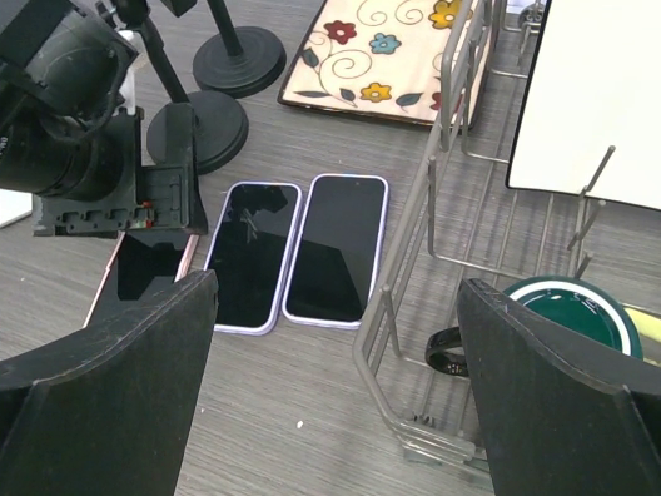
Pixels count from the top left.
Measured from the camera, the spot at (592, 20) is 11.1 in away.
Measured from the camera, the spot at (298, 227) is 18.0 in away.
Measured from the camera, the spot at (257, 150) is 20.3 in away.
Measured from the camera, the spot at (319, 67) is 21.4 in away.
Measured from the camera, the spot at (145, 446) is 4.0 in away.
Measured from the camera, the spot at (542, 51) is 12.2 in away.
